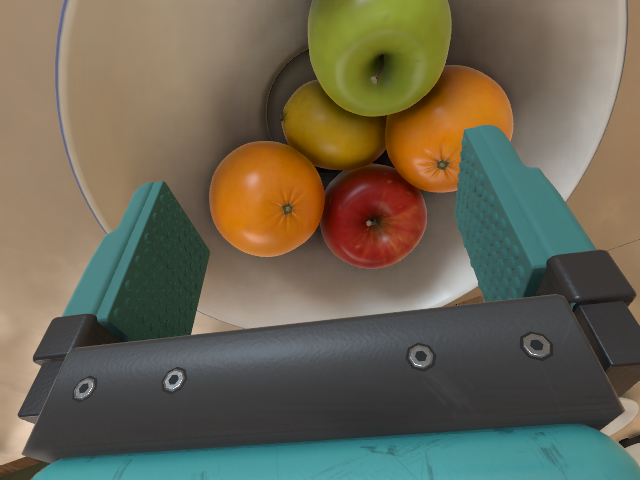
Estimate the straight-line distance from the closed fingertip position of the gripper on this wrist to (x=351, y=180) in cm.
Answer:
11.7

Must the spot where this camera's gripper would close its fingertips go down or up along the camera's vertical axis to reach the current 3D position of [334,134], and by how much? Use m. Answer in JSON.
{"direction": "up", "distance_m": 0.049}

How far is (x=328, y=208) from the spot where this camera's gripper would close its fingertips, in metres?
0.117

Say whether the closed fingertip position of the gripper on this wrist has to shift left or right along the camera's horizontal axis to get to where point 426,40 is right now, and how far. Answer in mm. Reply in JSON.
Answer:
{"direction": "right", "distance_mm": 50}

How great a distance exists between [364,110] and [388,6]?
0.051 m

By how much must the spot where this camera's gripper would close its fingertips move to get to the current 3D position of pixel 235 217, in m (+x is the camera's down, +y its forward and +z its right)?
(0.001, 0.087, -0.048)

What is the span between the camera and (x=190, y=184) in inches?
9.98

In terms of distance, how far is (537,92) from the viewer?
23.2 centimetres

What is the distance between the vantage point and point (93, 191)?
0.637 feet

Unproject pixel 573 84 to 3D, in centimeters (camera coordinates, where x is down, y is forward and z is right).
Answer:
(-8.9, 21.4, 14.5)

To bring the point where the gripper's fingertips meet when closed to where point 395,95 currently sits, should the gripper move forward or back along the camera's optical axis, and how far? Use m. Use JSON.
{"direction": "forward", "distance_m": 0.066}

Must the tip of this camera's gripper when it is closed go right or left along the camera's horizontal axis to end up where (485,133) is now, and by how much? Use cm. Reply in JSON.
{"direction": "right", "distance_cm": 4.8}

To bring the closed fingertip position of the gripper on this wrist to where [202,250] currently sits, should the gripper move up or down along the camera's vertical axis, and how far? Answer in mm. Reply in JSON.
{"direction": "down", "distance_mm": 18}

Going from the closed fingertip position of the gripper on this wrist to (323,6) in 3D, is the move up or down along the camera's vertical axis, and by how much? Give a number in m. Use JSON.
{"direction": "up", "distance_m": 0.096}

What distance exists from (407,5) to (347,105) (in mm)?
54

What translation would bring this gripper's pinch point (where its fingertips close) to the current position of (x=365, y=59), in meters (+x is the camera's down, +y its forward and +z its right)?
(-0.074, 0.051, 0.023)

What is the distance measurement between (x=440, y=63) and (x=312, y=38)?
0.212 ft

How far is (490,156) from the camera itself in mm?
100

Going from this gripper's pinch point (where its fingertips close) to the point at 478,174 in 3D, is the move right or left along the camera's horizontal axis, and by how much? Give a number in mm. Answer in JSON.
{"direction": "right", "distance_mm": 44}

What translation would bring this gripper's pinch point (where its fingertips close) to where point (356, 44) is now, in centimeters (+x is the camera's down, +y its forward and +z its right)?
(-7.6, 4.1, 1.8)
